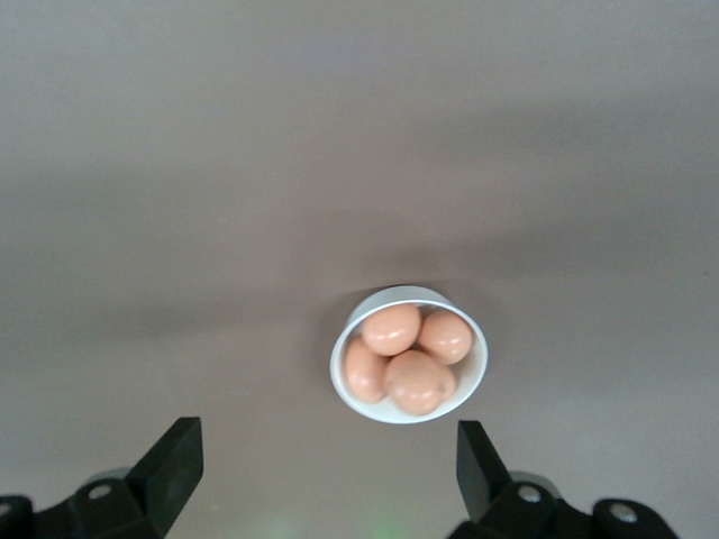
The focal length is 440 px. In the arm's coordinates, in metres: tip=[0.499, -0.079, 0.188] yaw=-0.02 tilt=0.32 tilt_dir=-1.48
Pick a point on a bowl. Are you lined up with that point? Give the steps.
Bowl: at (470, 370)
Spot straight below the gripper: (335, 245)
Error right in the image ≈ 0.103 m
Error up in the image ≈ -0.094 m
Image right, in the arm's axes = (cos(yaw), sin(yaw)) = (cos(-0.02), sin(-0.02)) = (1.000, -0.020)
Image up, in the arm's axes = (-sin(yaw), cos(yaw)) = (0.020, 1.000)
Move = error right × image right + error up × image up = 0.103 × (1.000, -0.020) + (-0.094) × (0.020, 1.000) = (0.101, -0.096) m
Target = tip + move = (0.499, -0.079) + (0.101, -0.096) = (0.600, -0.175) m
Length of the move = √(0.101² + (-0.096)²) = 0.139 m
Lined up (within 0.02 m)? 0.139 ≥ 0.02, so no
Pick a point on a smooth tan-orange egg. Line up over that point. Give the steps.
Smooth tan-orange egg: at (365, 367)
Spot straight below the gripper: (335, 245)
Error right in the image ≈ 0.020 m
Error up in the image ≈ -0.084 m
Image right, in the arm's axes = (cos(yaw), sin(yaw)) = (cos(-0.02), sin(-0.02)) = (1.000, -0.020)
Image up, in the arm's axes = (-sin(yaw), cos(yaw)) = (0.020, 1.000)
Move = error right × image right + error up × image up = 0.020 × (1.000, -0.020) + (-0.084) × (0.020, 1.000) = (0.018, -0.084) m
Target = tip + move = (0.499, -0.079) + (0.018, -0.084) = (0.517, -0.163) m
Length of the move = √(0.018² + (-0.084)²) = 0.086 m
Lined up before the move (within 0.02 m)? 0.086 ≥ 0.02, so no
